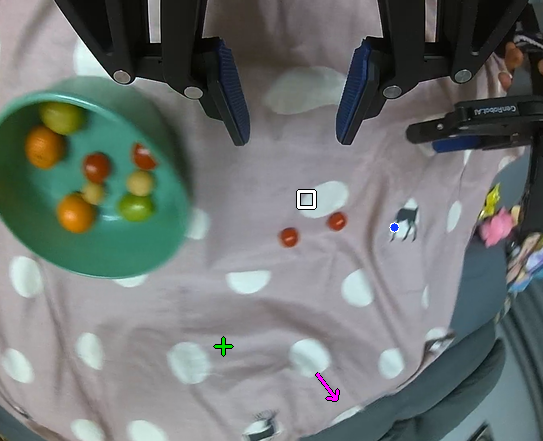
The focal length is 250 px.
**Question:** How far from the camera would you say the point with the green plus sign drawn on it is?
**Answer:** 0.360 metres

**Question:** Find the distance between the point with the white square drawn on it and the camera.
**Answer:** 0.324 metres

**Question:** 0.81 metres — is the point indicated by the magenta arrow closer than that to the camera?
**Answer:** yes

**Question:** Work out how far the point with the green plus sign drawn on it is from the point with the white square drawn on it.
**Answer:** 0.267 metres

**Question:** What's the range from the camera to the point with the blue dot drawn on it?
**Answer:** 0.383 metres

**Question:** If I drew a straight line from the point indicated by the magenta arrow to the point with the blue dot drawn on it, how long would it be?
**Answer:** 0.334 metres

